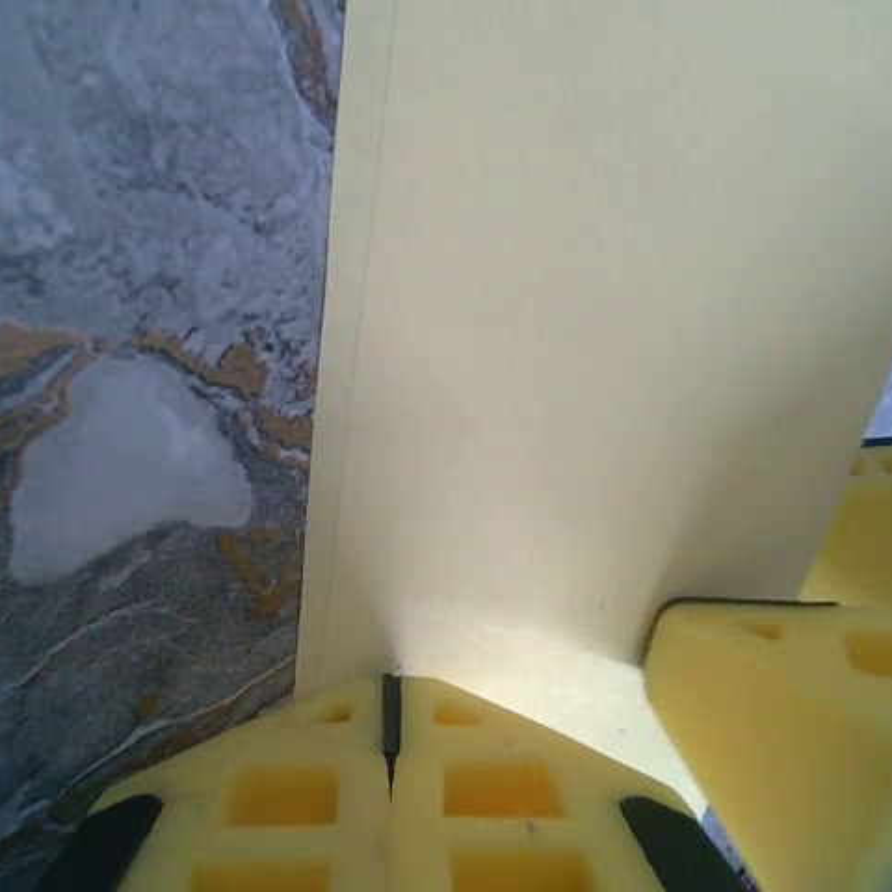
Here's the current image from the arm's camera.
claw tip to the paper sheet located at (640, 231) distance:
0.067 meters.
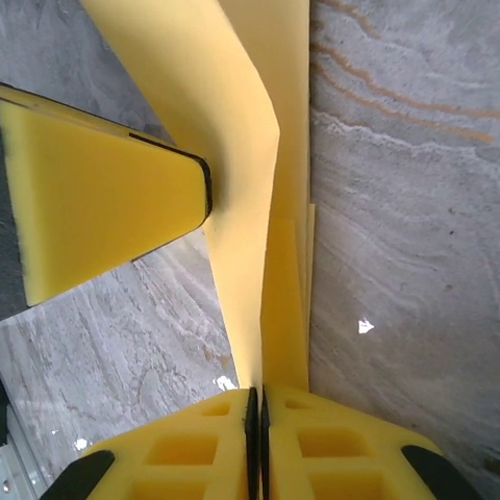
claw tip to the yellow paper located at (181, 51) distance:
0.084 meters.
